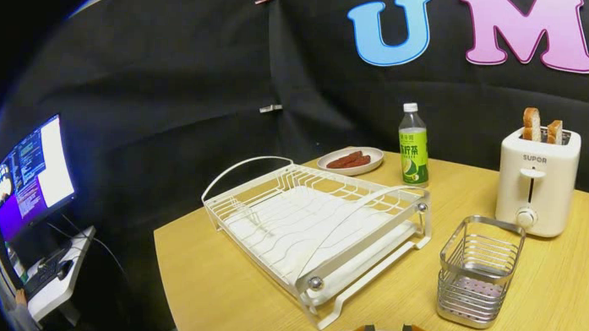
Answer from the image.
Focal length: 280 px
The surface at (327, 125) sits 43.2 in from the camera.
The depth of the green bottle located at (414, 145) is 20.4 in.
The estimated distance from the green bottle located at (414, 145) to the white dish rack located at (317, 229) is 10.7 in.
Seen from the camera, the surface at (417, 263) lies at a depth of 12.3 in.
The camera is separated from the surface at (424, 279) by 11.0 in.
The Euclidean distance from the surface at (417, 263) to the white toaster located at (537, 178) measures 8.4 in.
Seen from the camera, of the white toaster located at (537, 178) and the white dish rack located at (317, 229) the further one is the white dish rack.
